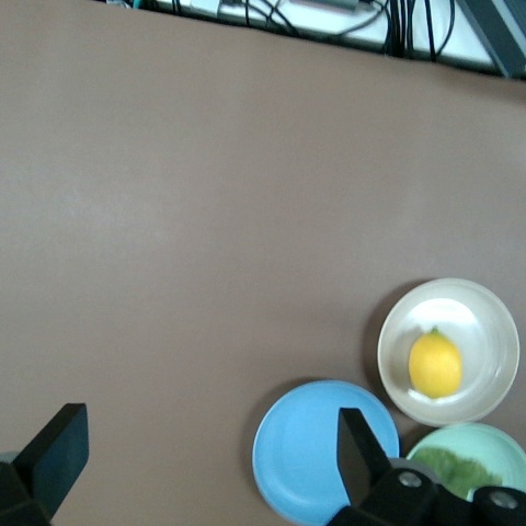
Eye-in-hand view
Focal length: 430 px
1. For a 10 centimeters opening, is the lemon at column 434, row 365 narrow enough? (yes/no)
Yes.
2. How wide should I open the fingers to get around the beige plate at column 491, row 330? No need to be exact.
Approximately 20 centimeters.
3. What's the straight distance from the lemon at column 434, row 365 over to the beige plate at column 491, row 330? No need to be exact.
Approximately 11 centimeters.
4. From the image, estimate how long the lemon at column 434, row 365 really is. No need to be exact.
Approximately 9 centimeters.
5. Report the depth value at the beige plate at column 491, row 330. No need to be exact.
Approximately 58 centimeters.
6. How far is it from the lettuce at column 461, row 470 over to the mint plate at column 505, row 447? No need to be exact.
Approximately 7 centimeters.
